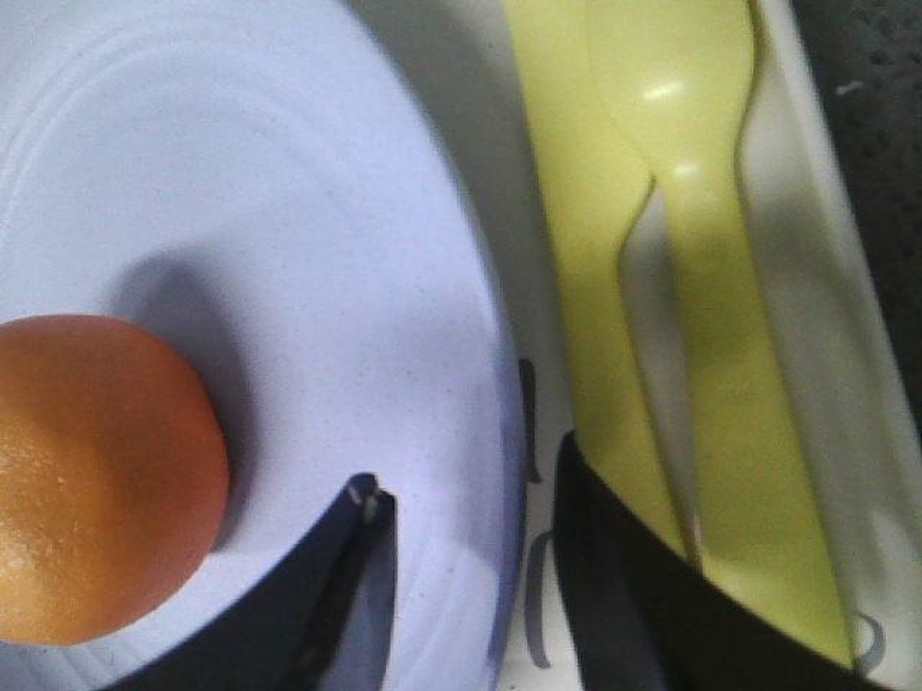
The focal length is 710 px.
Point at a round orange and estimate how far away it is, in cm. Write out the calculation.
Pixel: (113, 454)
Endpoints: (114, 320), (114, 629)
Apparent size = 629 - 320 = 309 px
True size: about 6.6 cm
Distance from the camera = focal length * true size / apparent size = 710 * 6.6 / 309 = 15.2 cm
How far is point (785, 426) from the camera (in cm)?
12.1
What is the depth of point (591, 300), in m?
0.134
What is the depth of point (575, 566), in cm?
9.5
